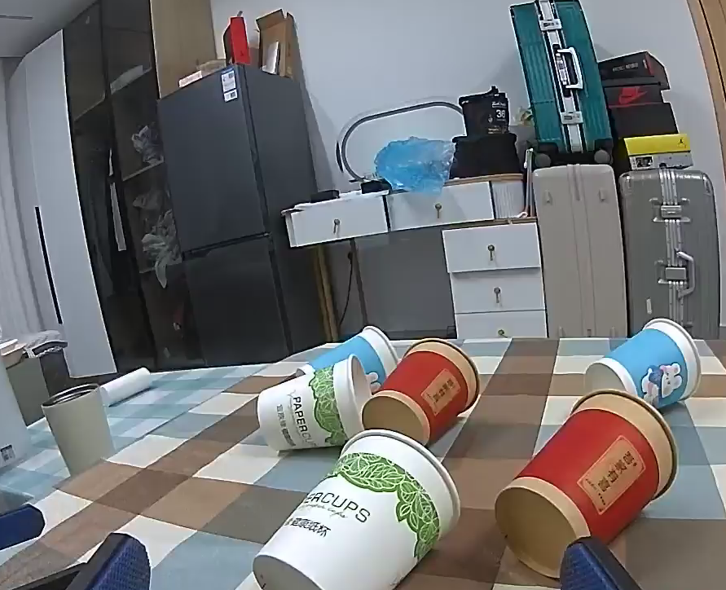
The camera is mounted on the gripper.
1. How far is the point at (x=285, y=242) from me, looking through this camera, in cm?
~217 centimetres
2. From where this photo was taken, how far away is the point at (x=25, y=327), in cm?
~286 centimetres
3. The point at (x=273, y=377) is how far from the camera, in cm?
~65 centimetres
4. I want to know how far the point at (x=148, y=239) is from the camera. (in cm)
~251 centimetres
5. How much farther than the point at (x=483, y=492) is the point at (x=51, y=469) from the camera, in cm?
~37 centimetres
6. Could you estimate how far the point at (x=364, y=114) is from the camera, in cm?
~227 centimetres
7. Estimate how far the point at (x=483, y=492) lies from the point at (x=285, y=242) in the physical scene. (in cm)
~196 centimetres
